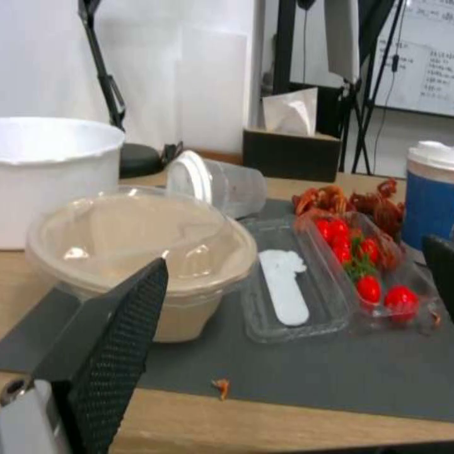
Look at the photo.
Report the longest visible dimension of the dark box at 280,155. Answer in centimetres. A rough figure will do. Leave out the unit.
22
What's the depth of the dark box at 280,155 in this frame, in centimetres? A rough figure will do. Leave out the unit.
70
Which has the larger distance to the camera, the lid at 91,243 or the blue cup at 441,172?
blue cup
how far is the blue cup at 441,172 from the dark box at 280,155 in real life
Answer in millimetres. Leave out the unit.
374
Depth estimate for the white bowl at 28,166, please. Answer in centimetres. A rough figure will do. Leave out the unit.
33
